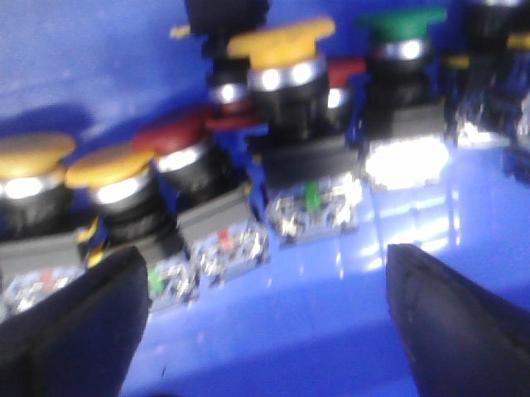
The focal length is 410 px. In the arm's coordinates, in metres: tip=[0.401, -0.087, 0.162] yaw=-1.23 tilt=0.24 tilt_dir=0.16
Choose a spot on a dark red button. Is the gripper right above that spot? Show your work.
Dark red button: pixel (175, 133)
Going straight down, the gripper lands at: (254, 236)
Offset right in the picture ≈ -0.034 m
Offset up in the picture ≈ 0.045 m
Picture right, in the arm's axes = (cos(yaw), sin(yaw)) = (cos(-1.23), sin(-1.23)) = (0.334, -0.942)
Picture up, in the arm's axes = (-sin(yaw), cos(yaw)) = (0.942, 0.334)
Move = offset right × picture right + offset up × picture up = -0.034 × (0.334, -0.942) + 0.045 × (0.942, 0.334) = (0.031, 0.047) m
New position = tip + move = (0.401, -0.087) + (0.031, 0.047) = (0.432, -0.040) m
Distance to move = √(0.031² + 0.047²) = 0.056 m
Lined up (within 0.02 m)? 0.056 ≥ 0.02, so no
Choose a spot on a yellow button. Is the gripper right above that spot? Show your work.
Yellow button: pixel (281, 42)
Going straight down, the gripper lands at: (254, 236)
Offset right in the picture ≈ 0.006 m
Offset up in the picture ≈ 0.077 m
Picture right, in the arm's axes = (cos(yaw), sin(yaw)) = (cos(-1.23), sin(-1.23)) = (0.334, -0.942)
Picture up, in the arm's axes = (-sin(yaw), cos(yaw)) = (0.942, 0.334)
Move = offset right × picture right + offset up × picture up = 0.006 × (0.334, -0.942) + 0.077 × (0.942, 0.334) = (0.075, 0.020) m
New position = tip + move = (0.401, -0.087) + (0.075, 0.020) = (0.476, -0.067) m
Distance to move = √(0.075² + 0.020²) = 0.078 m
Lined up (within 0.02 m)? 0.078 ≥ 0.02, so no
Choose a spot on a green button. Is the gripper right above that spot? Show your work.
Green button: pixel (402, 20)
Going straight down, the gripper lands at: (254, 236)
Offset right in the picture ≈ 0.054 m
Offset up in the picture ≈ 0.092 m
Picture right, in the arm's axes = (cos(yaw), sin(yaw)) = (cos(-1.23), sin(-1.23)) = (0.334, -0.942)
Picture up, in the arm's axes = (-sin(yaw), cos(yaw)) = (0.942, 0.334)
Move = offset right × picture right + offset up × picture up = 0.054 × (0.334, -0.942) + 0.092 × (0.942, 0.334) = (0.105, -0.020) m
New position = tip + move = (0.401, -0.087) + (0.105, -0.020) = (0.506, -0.107) m
Distance to move = √(0.105² + (-0.020)²) = 0.107 m
Lined up (within 0.02 m)? 0.107 ≥ 0.02, so no
